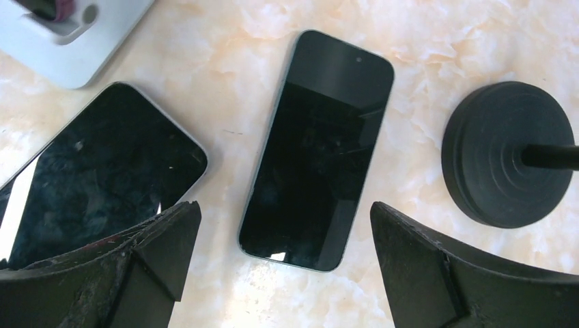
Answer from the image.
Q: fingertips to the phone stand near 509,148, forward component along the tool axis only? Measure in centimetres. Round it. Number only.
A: 7
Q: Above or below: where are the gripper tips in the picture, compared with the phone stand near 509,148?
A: below
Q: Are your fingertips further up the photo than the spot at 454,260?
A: yes
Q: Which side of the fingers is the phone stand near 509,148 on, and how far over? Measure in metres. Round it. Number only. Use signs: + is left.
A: -0.16
